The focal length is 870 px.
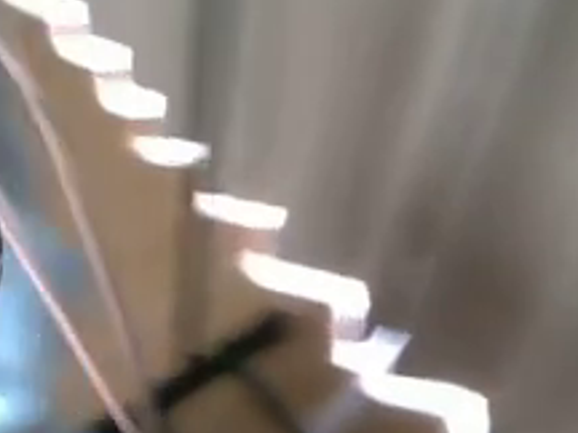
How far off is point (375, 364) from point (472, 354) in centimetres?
13.7

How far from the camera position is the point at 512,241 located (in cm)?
106.4

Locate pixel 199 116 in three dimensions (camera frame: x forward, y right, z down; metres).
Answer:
(1.383, -0.140, -0.156)

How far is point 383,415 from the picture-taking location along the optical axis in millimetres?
1201

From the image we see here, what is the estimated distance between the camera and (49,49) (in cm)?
163.1

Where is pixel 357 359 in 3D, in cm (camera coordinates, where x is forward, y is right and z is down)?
(125.6, 9.9, 20.9)

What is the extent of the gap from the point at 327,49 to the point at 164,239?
17.53 inches

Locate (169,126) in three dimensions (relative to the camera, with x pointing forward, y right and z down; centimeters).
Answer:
(146.7, -19.9, -14.8)

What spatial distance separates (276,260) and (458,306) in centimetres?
30.0

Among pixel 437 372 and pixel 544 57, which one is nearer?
pixel 544 57

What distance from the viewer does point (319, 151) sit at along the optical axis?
4.035 feet

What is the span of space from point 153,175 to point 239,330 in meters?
0.33

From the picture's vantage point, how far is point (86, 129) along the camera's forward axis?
1.52 meters

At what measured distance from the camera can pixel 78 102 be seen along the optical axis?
155.9cm

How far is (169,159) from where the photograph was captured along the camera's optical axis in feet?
4.87

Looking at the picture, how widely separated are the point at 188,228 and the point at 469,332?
0.47 m

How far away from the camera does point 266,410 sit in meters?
1.20

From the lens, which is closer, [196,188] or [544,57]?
[544,57]

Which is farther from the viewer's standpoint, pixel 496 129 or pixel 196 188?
pixel 196 188

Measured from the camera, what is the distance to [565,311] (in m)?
1.07

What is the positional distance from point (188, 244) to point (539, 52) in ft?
2.19
